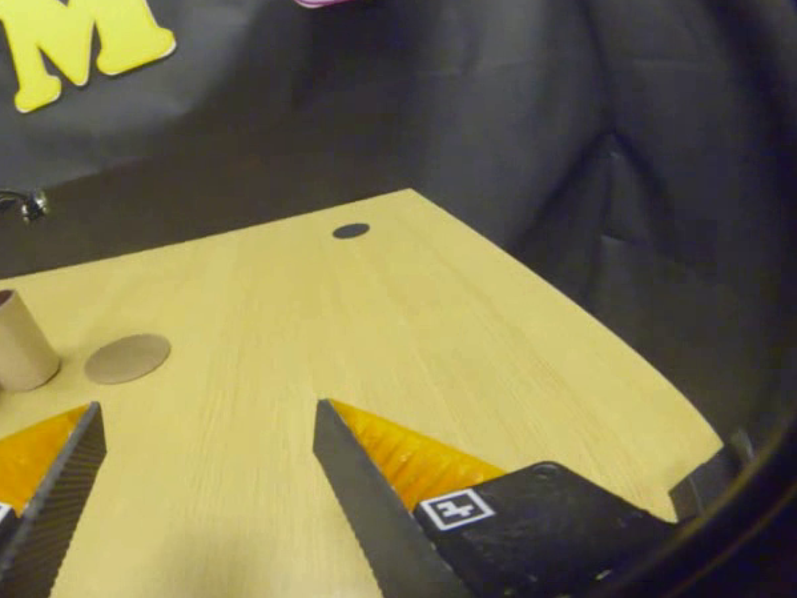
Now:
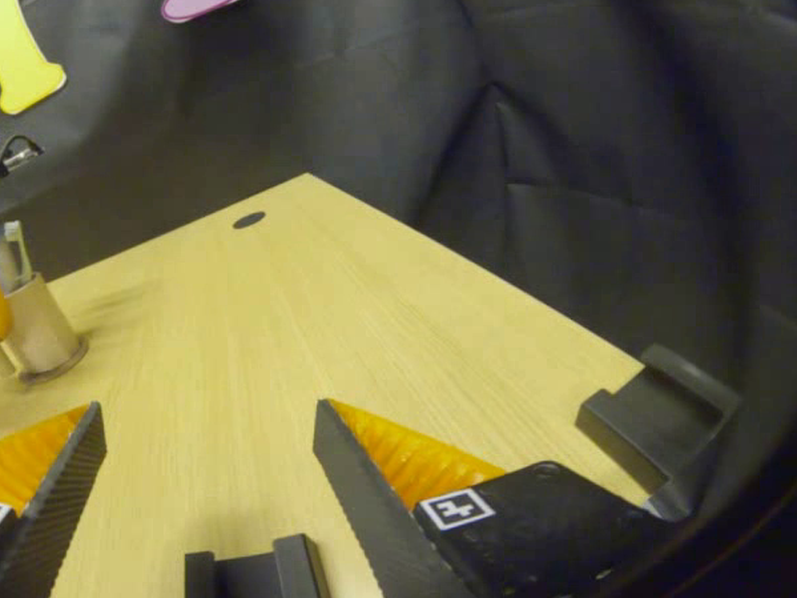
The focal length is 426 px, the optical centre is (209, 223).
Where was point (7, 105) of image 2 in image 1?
[105, 65]
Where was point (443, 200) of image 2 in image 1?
[542, 240]
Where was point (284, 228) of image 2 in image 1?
[382, 242]
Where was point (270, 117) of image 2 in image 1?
[388, 123]
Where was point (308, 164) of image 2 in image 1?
[415, 179]
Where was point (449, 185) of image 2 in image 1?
[550, 226]
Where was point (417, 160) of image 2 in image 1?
[526, 194]
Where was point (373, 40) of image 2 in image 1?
[503, 61]
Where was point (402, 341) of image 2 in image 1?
[533, 405]
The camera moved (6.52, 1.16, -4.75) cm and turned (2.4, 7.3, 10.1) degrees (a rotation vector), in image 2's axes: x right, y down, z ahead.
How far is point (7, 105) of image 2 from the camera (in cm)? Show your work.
Match in image 1: (105, 65)
Lens distortion: too large to triangulate
Depth by eye: about 71.8 cm
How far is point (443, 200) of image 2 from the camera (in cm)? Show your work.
Match in image 1: (542, 240)
Lens distortion: too large to triangulate
Depth by eye: about 69.4 cm
